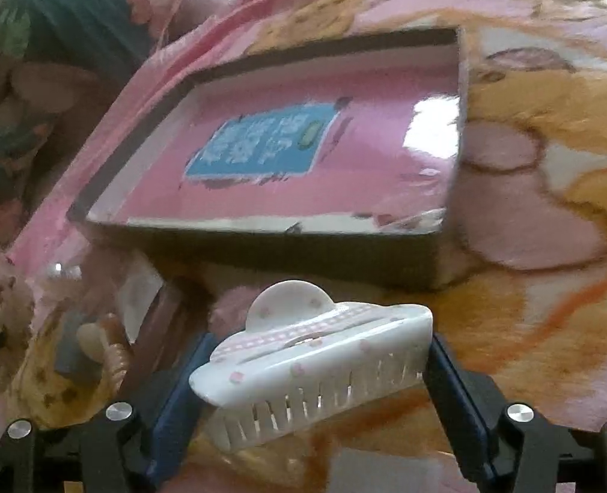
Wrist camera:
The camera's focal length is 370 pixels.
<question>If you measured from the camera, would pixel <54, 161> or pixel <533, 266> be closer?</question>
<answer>Pixel <533, 266>.</answer>
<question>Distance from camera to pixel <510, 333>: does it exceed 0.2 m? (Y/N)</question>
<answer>N.</answer>
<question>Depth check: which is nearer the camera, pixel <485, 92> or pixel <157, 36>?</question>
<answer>Pixel <485, 92>.</answer>
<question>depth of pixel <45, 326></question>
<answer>0.255 m.</answer>
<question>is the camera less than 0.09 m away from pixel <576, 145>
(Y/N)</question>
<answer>N.</answer>
